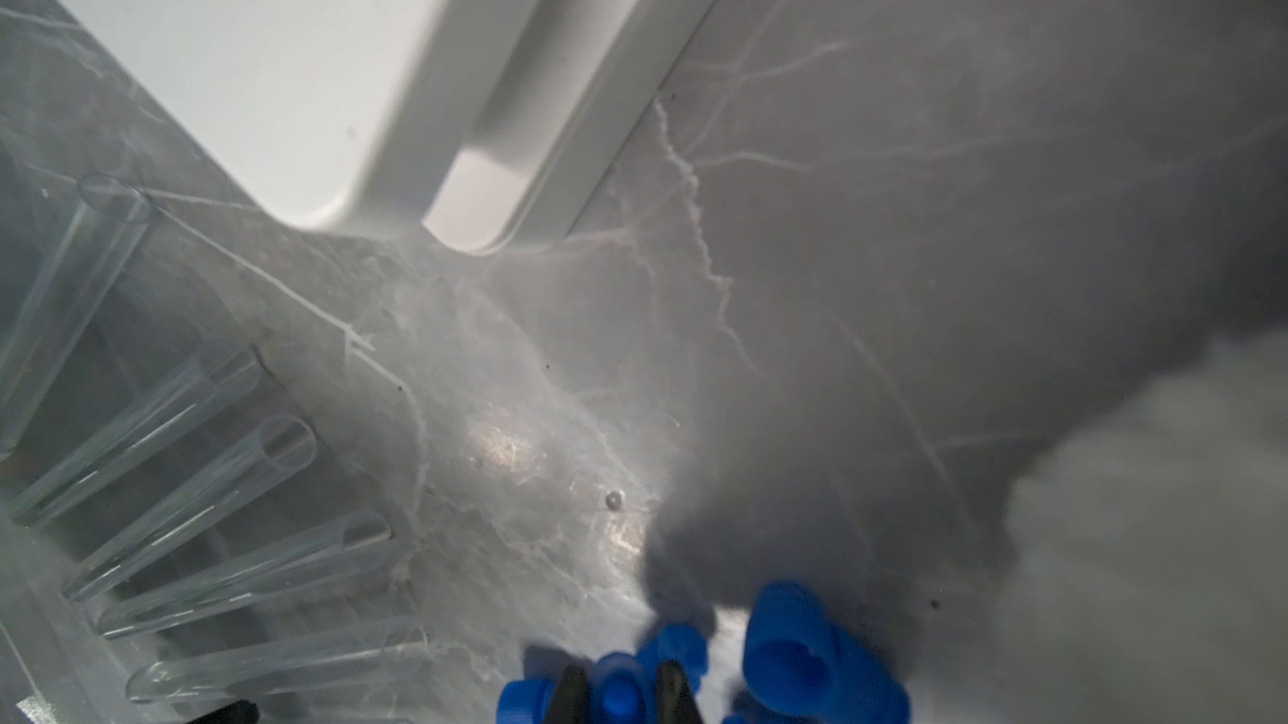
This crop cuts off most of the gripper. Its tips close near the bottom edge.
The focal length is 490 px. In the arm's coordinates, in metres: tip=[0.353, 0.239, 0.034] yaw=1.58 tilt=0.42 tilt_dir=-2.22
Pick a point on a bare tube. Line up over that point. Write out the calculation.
Bare tube: at (78, 270)
Spot straight below the gripper: (639, 627)
Offset right in the image ~ -0.185 m
Offset up in the image ~ 0.076 m
Image right, in the arm's axes = (cos(yaw), sin(yaw)) = (cos(1.58), sin(1.58)) = (-0.009, 1.000)
Image up, in the arm's axes = (-sin(yaw), cos(yaw)) = (-1.000, -0.009)
Move = offset right * image right + offset up * image up = -0.185 * (-0.009, 1.000) + 0.076 * (-1.000, -0.009) = (-0.074, -0.186) m
Goal = tip + move = (0.353, 0.239) + (-0.074, -0.186) = (0.279, 0.053) m
Length of the move = sqrt((-0.074)**2 + (-0.186)**2) = 0.200 m
Lined up before moving (within 0.02 m)? 0.200 >= 0.02, so no
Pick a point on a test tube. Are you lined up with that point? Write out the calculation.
Test tube: at (273, 451)
Spot straight below the gripper: (639, 627)
Offset right in the image ~ -0.112 m
Offset up in the image ~ 0.028 m
Image right, in the arm's axes = (cos(yaw), sin(yaw)) = (cos(1.58), sin(1.58)) = (-0.009, 1.000)
Image up, in the arm's axes = (-sin(yaw), cos(yaw)) = (-1.000, -0.009)
Move = offset right * image right + offset up * image up = -0.112 * (-0.009, 1.000) + 0.028 * (-1.000, -0.009) = (-0.027, -0.112) m
Goal = tip + move = (0.353, 0.239) + (-0.027, -0.112) = (0.326, 0.127) m
Length of the move = sqrt((-0.027)**2 + (-0.112)**2) = 0.115 m
Lined up (within 0.02 m)? 0.115 >= 0.02, so no
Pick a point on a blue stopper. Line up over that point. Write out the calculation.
Blue stopper: at (523, 701)
Spot straight below the gripper: (639, 627)
Offset right in the image ~ -0.025 m
Offset up in the image ~ -0.019 m
Image right, in the arm's axes = (cos(yaw), sin(yaw)) = (cos(1.58), sin(1.58)) = (-0.009, 1.000)
Image up, in the arm's axes = (-sin(yaw), cos(yaw)) = (-1.000, -0.009)
Move = offset right * image right + offset up * image up = -0.025 * (-0.009, 1.000) + (-0.019) * (-1.000, -0.009) = (0.019, -0.025) m
Goal = tip + move = (0.353, 0.239) + (0.019, -0.025) = (0.372, 0.214) m
Length of the move = sqrt(0.019**2 + (-0.025)**2) = 0.031 m
Lined up before moving (within 0.02 m)? 0.031 >= 0.02, so no
